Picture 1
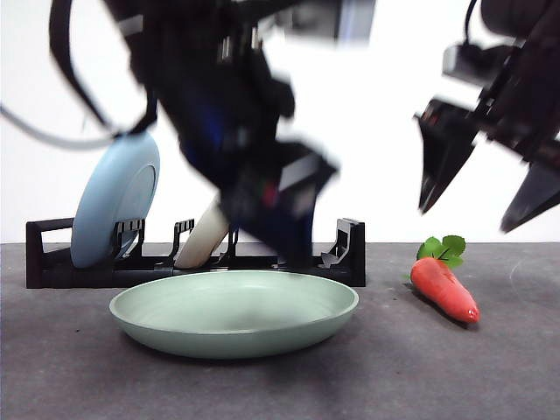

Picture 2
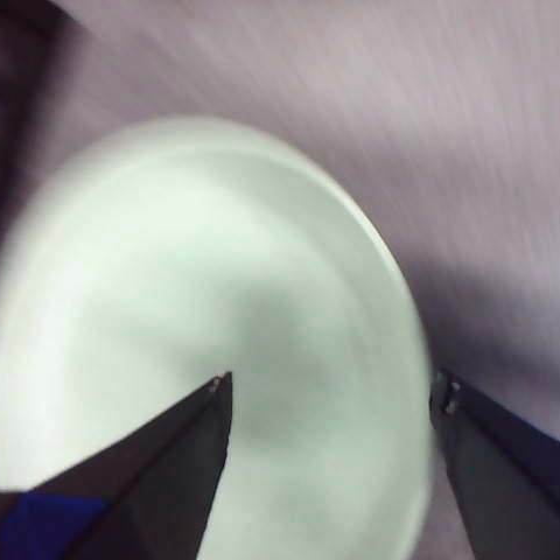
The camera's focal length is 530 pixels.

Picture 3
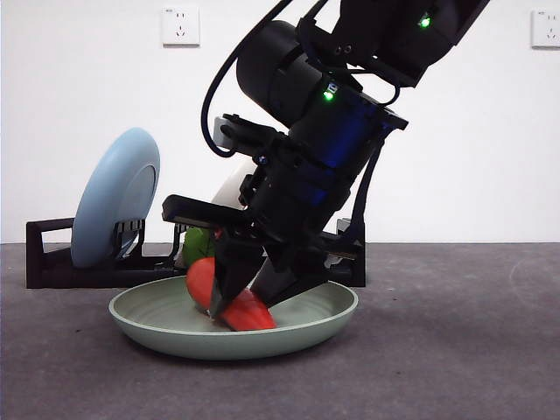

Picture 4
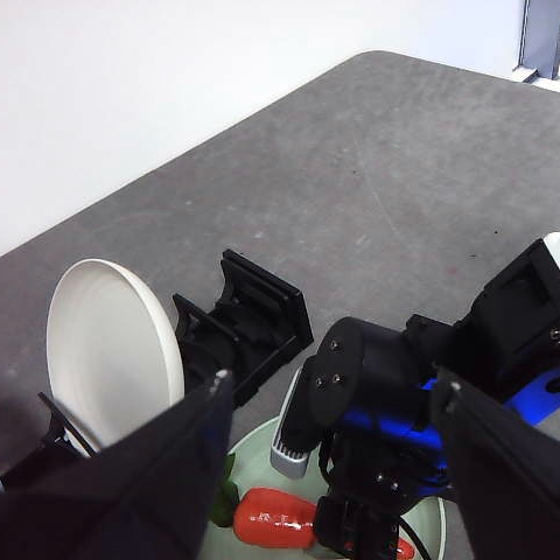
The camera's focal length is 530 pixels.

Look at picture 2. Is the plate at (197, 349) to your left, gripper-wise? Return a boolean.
true
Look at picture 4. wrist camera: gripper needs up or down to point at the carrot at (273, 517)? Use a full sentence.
For the jaws to point directly at the carrot at (273, 517), the camera frame direction is down.
